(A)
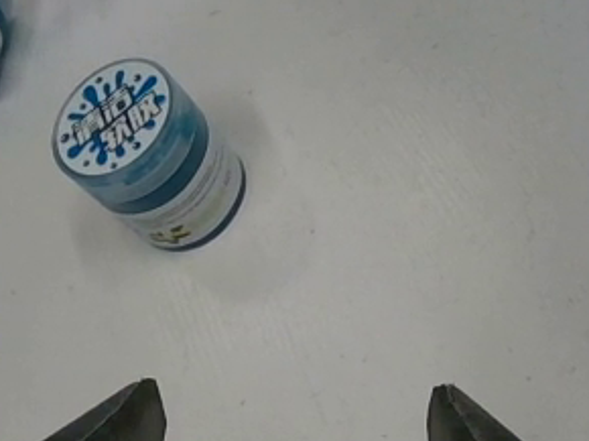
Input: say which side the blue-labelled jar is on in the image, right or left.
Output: Left.
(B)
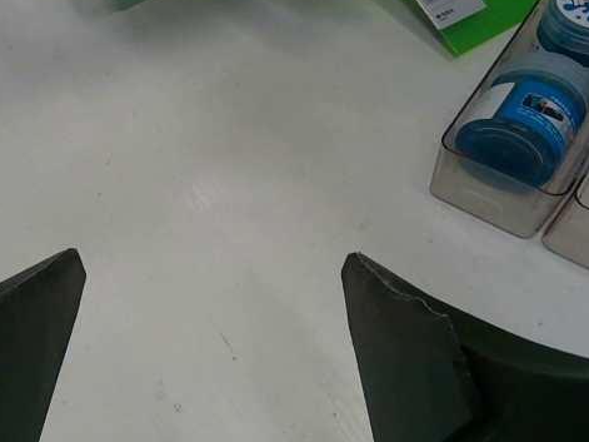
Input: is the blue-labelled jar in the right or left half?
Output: Right.
